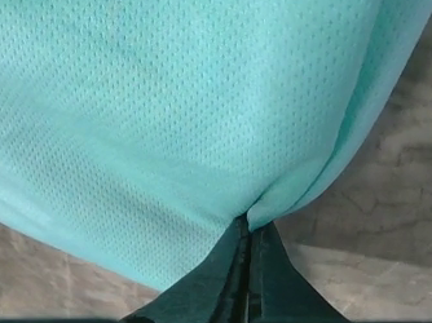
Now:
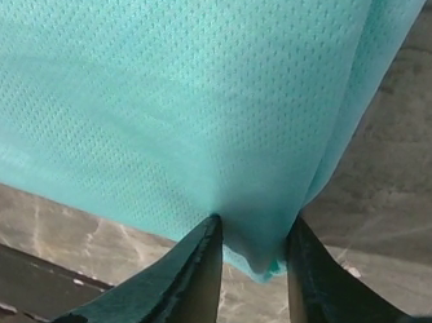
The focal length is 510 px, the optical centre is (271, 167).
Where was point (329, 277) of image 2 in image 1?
on the gripper
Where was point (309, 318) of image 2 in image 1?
on the gripper
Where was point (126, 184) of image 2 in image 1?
out of view
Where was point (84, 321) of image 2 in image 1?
on the gripper
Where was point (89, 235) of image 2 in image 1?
out of view
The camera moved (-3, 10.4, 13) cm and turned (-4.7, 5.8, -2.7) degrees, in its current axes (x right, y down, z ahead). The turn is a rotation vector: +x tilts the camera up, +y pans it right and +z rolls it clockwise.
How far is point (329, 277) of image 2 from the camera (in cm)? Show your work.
In image 1: it moves with the camera, so can't triangulate
Depth ≈ 9.7 cm
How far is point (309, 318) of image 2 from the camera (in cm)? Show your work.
In image 1: it moves with the camera, so can't triangulate
Depth ≈ 8.0 cm
